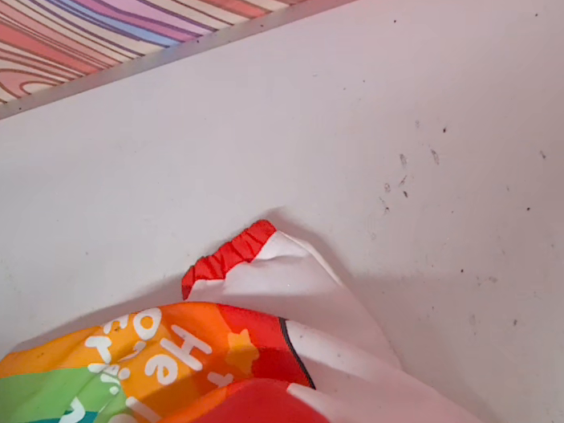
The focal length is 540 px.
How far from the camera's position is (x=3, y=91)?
2.033 feet

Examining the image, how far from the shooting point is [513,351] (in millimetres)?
318

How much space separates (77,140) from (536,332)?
17.22 inches

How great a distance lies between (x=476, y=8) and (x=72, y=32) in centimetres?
38.2

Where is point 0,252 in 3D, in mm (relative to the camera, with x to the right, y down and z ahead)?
(-251, 36, 519)

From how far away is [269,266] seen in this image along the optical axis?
0.404 m

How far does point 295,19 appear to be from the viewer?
524 millimetres

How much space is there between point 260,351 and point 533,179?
0.707 ft

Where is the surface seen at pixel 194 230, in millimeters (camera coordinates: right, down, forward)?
(-69, 16, 449)

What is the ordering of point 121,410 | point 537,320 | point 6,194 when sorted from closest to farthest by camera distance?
point 537,320
point 121,410
point 6,194

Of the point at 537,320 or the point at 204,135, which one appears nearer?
the point at 537,320

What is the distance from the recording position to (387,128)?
419 mm

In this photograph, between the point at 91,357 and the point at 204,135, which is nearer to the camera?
the point at 91,357

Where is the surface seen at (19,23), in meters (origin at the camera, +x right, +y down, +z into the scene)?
(-0.244, -0.164, 0.551)

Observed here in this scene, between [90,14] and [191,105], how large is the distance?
13.5 cm

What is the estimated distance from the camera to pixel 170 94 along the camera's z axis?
0.522 meters

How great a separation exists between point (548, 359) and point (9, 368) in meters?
0.392

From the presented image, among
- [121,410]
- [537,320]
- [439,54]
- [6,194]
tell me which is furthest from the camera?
[6,194]

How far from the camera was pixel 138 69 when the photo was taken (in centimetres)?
57.7

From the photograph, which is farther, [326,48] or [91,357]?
[326,48]

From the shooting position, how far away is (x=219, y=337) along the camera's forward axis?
1.181 ft

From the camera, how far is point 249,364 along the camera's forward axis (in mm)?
346

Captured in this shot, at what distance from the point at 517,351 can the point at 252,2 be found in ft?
1.256
